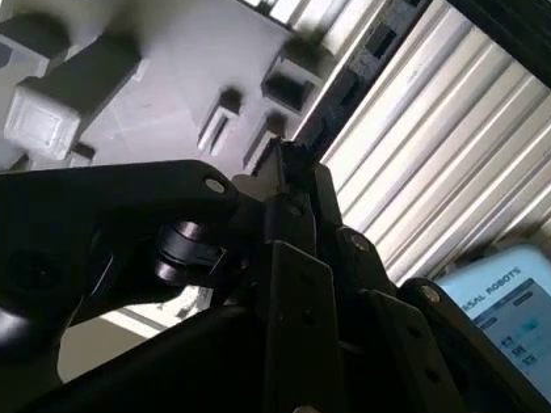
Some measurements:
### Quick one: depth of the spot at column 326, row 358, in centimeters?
7.6

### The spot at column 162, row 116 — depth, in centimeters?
36.4

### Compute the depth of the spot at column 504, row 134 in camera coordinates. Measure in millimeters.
383

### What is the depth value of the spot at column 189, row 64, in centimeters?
34.7

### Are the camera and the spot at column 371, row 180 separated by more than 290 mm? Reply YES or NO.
YES.

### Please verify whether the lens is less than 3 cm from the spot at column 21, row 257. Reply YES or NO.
NO.

